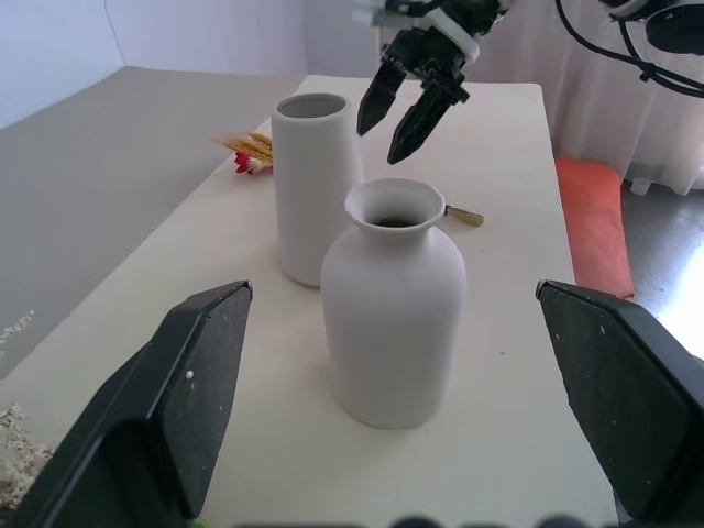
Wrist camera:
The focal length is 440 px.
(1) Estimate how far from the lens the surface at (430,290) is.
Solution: 208 mm
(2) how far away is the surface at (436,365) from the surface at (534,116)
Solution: 487 mm
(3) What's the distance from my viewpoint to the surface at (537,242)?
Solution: 386 mm
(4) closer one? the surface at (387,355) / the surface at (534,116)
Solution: the surface at (387,355)
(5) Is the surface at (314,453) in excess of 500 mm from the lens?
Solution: no
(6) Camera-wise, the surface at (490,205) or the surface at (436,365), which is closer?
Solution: the surface at (436,365)
